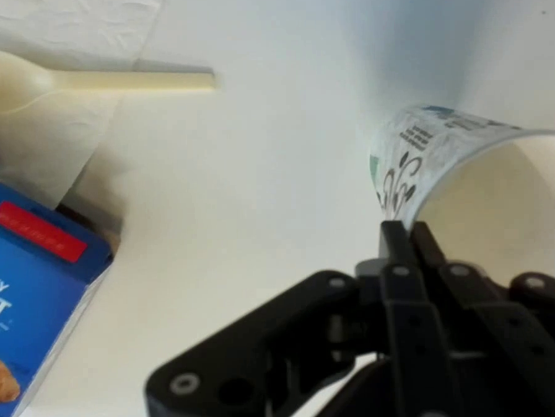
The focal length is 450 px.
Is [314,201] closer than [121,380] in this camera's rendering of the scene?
Yes

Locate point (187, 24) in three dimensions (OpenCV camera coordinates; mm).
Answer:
(-53, -110, 278)

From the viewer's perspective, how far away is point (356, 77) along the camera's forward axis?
11.04 inches

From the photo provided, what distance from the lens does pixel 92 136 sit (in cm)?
29.9

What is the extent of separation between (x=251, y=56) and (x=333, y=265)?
0.150 m

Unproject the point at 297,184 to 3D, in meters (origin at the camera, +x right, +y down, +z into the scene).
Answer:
(0.014, -0.016, 0.303)

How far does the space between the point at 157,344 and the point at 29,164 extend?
5.93 inches

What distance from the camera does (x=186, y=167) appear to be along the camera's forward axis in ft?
0.998

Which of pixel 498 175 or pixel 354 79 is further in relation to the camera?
pixel 354 79

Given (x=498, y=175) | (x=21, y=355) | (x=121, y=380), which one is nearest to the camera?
(x=498, y=175)

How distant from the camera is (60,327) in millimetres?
296

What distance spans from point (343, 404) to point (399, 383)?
0.043 ft

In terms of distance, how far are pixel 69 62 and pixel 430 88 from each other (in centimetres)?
22.2

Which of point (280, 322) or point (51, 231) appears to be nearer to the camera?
point (280, 322)

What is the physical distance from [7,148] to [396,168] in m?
0.243

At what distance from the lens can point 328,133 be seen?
292 mm

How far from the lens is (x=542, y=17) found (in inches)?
10.35

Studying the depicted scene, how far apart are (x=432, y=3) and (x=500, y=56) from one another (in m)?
0.054

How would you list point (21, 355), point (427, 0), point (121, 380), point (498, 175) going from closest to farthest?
point (498, 175), point (427, 0), point (21, 355), point (121, 380)

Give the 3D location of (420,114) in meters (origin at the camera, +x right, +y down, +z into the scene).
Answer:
(0.079, -0.052, 0.244)

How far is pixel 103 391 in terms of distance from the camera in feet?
1.175

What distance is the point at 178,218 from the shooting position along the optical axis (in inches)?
12.39

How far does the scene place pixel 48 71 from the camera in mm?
286
